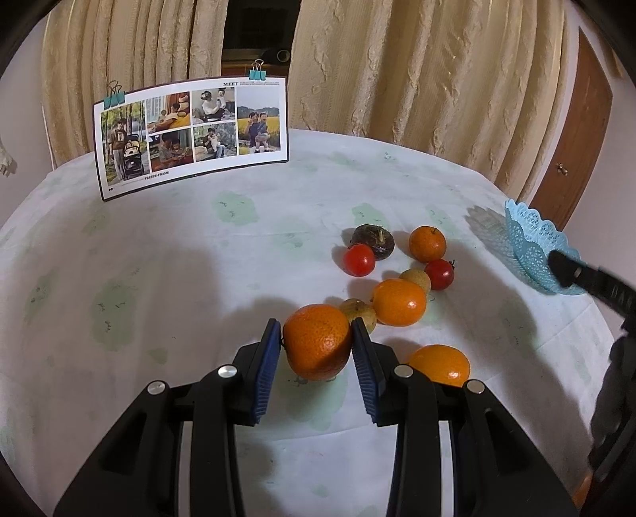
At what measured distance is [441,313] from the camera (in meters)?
0.191

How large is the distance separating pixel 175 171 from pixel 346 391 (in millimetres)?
330

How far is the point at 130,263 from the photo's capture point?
17.5 cm

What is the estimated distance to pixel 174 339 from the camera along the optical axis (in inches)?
5.46

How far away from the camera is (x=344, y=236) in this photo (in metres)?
0.246

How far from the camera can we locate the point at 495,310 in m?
0.200

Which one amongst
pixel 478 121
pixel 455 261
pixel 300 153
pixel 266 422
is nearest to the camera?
pixel 266 422

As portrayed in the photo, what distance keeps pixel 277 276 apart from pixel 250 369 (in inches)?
4.72

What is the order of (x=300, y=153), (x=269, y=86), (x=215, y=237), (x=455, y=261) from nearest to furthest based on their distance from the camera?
1. (x=215, y=237)
2. (x=455, y=261)
3. (x=269, y=86)
4. (x=300, y=153)

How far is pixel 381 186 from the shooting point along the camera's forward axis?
35.1 cm

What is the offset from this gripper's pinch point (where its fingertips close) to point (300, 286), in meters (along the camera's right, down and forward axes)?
(-0.011, -0.016, 0.059)

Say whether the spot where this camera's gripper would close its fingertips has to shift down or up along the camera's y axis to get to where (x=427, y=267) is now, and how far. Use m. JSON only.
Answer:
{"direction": "up", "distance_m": 0.031}

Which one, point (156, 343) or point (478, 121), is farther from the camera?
point (478, 121)

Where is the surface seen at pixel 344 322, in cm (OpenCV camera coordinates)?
(1.4, 2.8, 11.2)

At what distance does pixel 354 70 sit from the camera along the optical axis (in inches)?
19.08

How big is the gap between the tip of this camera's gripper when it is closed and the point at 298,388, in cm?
4.2

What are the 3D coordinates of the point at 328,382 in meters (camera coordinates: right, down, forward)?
(0.008, 0.073, 0.138)

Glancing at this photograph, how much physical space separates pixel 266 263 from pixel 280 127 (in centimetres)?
24.9

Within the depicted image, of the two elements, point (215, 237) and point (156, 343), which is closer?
point (156, 343)

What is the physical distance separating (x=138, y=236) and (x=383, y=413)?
0.255m

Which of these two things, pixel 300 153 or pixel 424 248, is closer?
pixel 424 248

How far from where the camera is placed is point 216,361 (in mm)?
135

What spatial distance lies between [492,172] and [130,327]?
45.56 inches

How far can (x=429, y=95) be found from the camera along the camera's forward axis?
0.588 metres

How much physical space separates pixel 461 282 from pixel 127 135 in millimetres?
444

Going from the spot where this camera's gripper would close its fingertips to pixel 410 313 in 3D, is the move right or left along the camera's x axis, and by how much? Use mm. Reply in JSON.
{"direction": "right", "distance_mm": 66}

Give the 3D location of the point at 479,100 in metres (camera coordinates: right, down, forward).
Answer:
(0.602, -0.594, 0.597)
